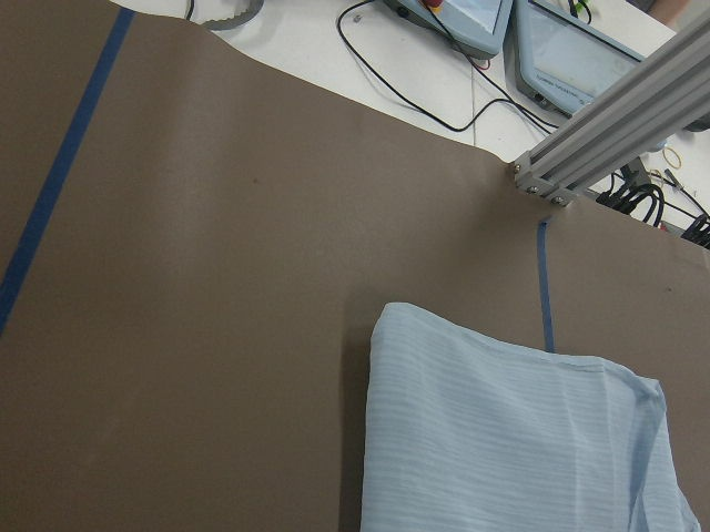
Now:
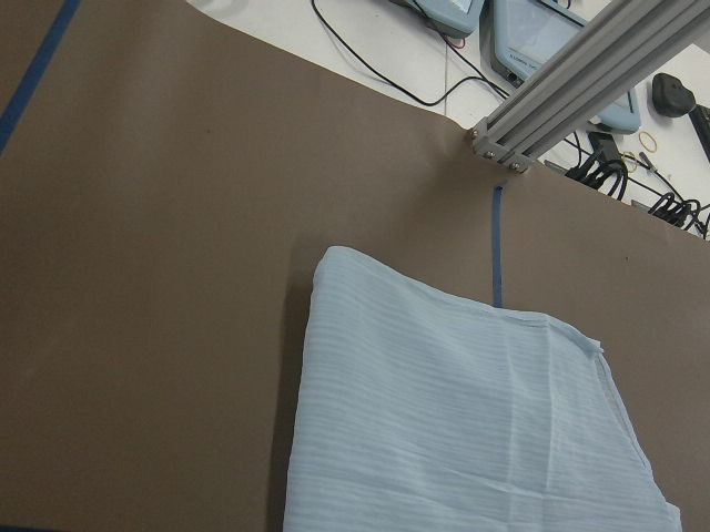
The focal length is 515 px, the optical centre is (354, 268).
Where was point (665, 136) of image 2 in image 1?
[688, 151]
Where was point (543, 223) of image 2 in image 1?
[589, 258]
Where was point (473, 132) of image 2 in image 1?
[515, 166]
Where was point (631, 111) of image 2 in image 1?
hidden
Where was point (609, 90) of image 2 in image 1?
[667, 128]
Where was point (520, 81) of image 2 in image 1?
[549, 103]
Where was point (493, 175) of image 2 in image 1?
[536, 210]
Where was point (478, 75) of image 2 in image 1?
[505, 97]
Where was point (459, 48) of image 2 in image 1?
[485, 69]
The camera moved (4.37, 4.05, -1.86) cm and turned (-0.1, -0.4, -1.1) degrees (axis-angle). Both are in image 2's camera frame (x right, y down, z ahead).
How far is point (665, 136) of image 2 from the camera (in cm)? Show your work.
Match in image 1: (688, 151)
Lens distortion: small
Without the rotation = (688, 151) rotated by (0.1, 0.4, 1.1) degrees = (695, 156)
Disparity in x = 695 − 665 = 30 px
Pixels from centre = 695 − 354 = 341 px
Depth = (focal length × move right − pixels from centre × move ahead) / disparity = (515 × 4.37 − 341 × (-1.86)) / 30 = (2250.55 − (-634.26)) / 30 = 2884.81 / 30 = 96.2 cm
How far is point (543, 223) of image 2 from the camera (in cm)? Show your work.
Match in image 1: (589, 258)
Lens distortion: small
Without the rotation = (589, 258) rotated by (0.1, 0.4, 1.1) degrees = (594, 262)
Disparity in x = 594 − 543 = 51 px
Pixels from centre = 594 − 354 = 240 px
Depth = (focal length × move right − pixels from centre × move ahead) / disparity = (515 × 4.37 − 240 × (-1.86)) / 51 = (2250.55 − (-446.4)) / 51 = 2696.95 / 51 = 52.9 cm
